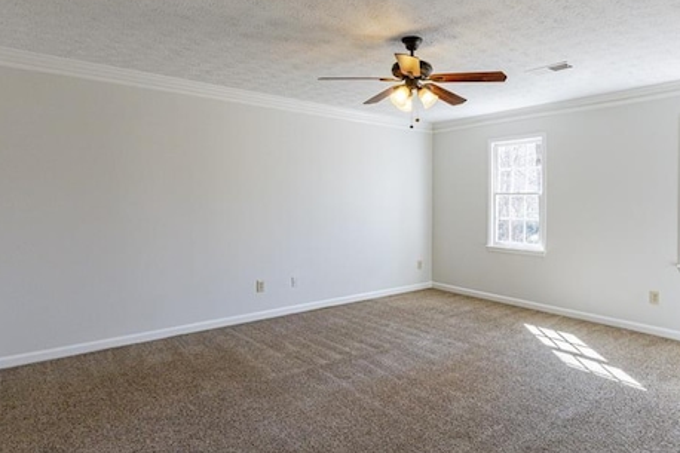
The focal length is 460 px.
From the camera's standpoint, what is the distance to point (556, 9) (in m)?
2.74

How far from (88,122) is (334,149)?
2.67 meters

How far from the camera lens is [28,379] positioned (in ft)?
12.6

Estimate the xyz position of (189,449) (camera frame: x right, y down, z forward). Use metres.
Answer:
(-0.83, 1.24, 2.71)

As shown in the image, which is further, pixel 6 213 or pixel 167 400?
pixel 6 213

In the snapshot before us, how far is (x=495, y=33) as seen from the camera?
3.18 m

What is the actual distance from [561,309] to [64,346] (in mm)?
5164

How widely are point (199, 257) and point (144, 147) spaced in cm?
123

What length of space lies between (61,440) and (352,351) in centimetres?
220

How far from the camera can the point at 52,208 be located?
4.28 m

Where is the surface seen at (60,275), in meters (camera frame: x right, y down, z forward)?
(-2.42, 0.42, 4.34)

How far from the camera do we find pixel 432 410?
302cm

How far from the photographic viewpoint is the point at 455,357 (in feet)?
13.1

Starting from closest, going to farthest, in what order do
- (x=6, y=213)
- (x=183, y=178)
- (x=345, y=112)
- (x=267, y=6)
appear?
(x=267, y=6) < (x=6, y=213) < (x=183, y=178) < (x=345, y=112)

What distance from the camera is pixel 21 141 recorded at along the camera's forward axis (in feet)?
13.6

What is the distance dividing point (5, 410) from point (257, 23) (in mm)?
3071

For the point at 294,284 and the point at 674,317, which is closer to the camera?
the point at 674,317

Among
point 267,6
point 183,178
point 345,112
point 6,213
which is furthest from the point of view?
point 345,112

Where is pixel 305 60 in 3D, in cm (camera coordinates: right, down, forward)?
(-28, -143, 394)

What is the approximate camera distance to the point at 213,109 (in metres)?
5.05

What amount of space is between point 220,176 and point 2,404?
8.68 feet

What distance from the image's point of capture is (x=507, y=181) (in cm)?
599

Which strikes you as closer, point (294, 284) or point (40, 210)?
point (40, 210)
